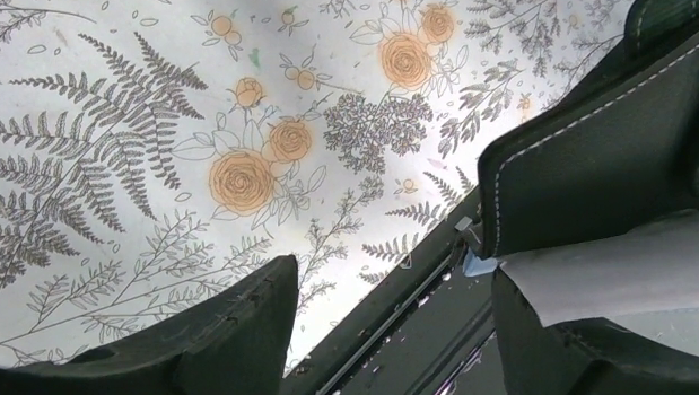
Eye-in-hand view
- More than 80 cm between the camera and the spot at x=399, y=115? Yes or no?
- No.
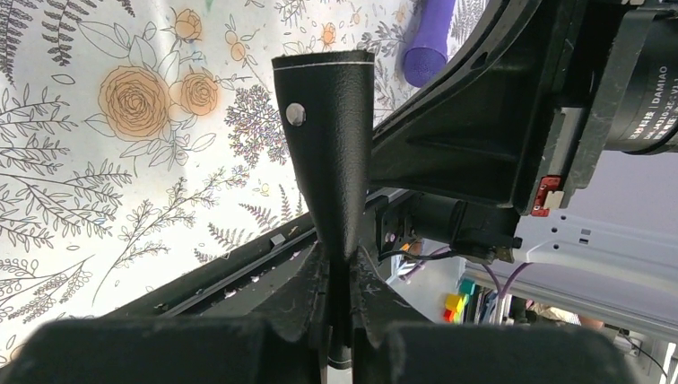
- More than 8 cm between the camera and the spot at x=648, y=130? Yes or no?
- Yes.
